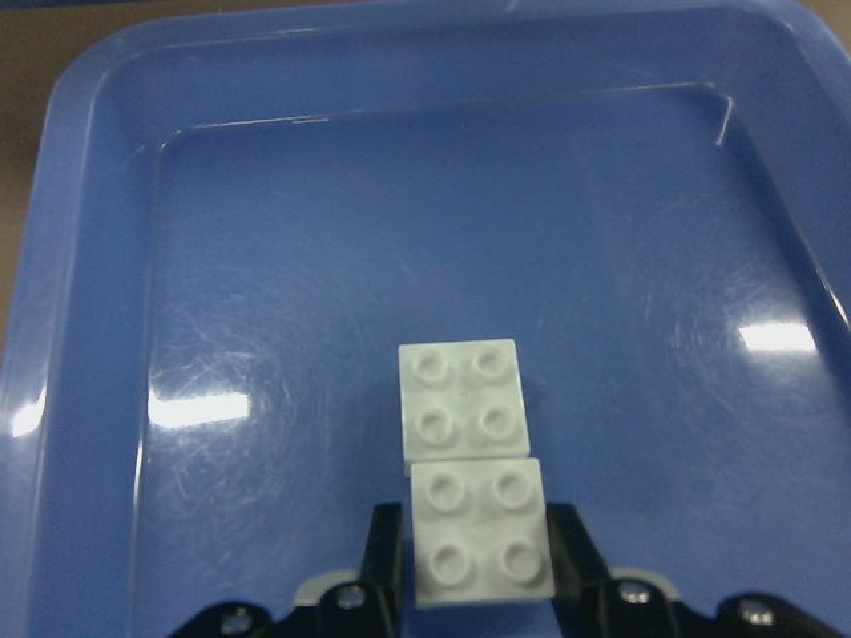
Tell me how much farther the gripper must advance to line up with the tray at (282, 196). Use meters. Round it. Approximately 0.06 meters.
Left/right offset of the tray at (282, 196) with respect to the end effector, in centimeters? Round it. 6 centimeters to the left.
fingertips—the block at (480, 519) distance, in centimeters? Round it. Approximately 2 centimeters.
